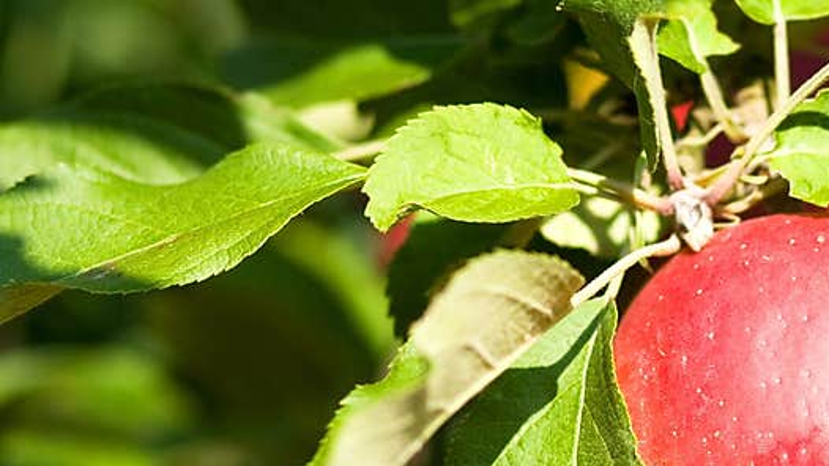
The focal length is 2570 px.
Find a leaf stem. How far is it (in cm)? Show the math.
Position in the image: (656, 98)
Edge pixels: (639, 19), (676, 189)
Span in pixels = sqrt((676 - 639)^2 + (189 - 19)^2) = 174 px
Actual span: about 2.7 cm
Distance = focal length * actual span / span in pixels = 2570 * 2.7 / 174 = 39.9 cm
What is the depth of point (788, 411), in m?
0.405
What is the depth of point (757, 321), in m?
0.404
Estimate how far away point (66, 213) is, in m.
0.408
